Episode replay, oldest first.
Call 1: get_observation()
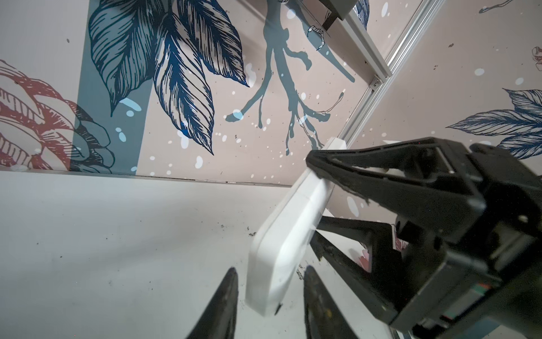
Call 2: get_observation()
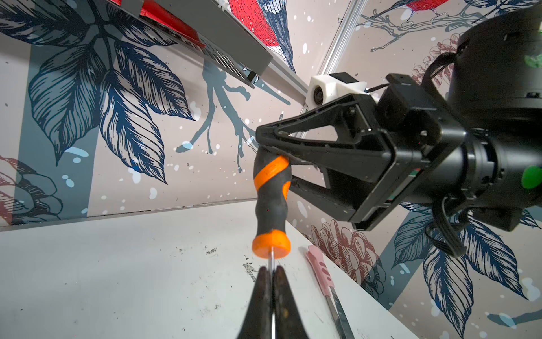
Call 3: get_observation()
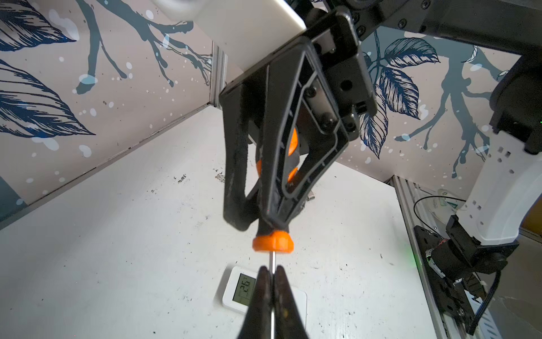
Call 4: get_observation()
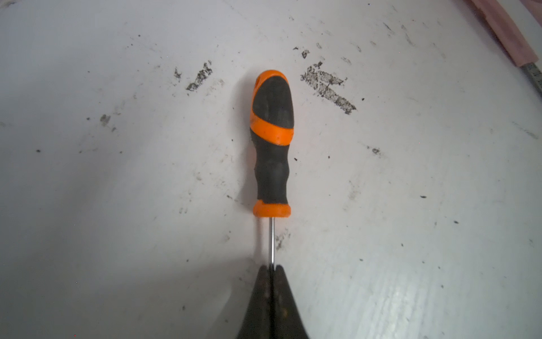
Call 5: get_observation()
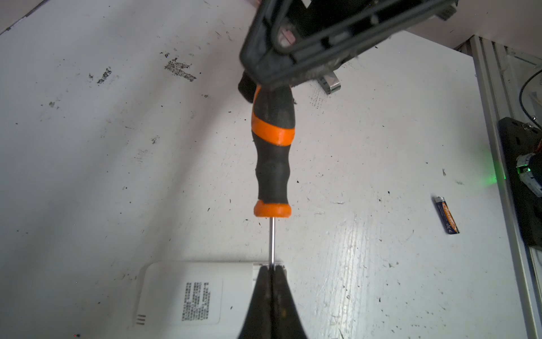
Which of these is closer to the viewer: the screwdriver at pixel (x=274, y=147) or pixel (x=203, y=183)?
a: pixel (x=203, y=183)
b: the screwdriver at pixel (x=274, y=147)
b: the screwdriver at pixel (x=274, y=147)
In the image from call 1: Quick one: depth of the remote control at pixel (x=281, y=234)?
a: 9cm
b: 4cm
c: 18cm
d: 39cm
a: 9cm
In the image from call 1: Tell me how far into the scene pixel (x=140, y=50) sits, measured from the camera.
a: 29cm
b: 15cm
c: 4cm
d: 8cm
a: 29cm
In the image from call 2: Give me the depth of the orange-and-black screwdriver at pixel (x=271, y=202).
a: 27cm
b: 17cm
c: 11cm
c: 11cm
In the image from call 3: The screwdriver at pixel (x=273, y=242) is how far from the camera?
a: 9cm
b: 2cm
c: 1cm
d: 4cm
a: 9cm
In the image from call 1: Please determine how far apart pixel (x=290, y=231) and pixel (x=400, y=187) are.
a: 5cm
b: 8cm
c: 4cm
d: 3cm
a: 5cm
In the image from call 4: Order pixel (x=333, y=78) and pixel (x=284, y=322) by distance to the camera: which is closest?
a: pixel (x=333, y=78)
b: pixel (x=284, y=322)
b: pixel (x=284, y=322)
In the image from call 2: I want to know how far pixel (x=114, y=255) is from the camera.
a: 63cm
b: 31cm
b: 31cm
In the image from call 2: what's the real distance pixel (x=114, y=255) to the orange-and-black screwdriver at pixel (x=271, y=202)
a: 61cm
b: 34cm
b: 34cm
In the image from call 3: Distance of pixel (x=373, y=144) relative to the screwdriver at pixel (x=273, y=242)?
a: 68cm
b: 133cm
a: 68cm
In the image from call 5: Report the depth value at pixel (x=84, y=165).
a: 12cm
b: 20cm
b: 20cm
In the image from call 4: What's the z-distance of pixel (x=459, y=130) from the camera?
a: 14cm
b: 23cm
a: 14cm
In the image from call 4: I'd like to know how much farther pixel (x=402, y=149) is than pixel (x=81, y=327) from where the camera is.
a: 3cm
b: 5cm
b: 5cm
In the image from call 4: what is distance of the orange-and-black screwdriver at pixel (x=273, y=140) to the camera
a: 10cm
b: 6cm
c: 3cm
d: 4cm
a: 10cm
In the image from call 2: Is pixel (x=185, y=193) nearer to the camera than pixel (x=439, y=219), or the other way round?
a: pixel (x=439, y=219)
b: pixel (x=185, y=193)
a: pixel (x=439, y=219)
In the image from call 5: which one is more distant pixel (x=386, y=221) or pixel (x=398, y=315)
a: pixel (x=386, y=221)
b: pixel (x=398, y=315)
a: pixel (x=386, y=221)
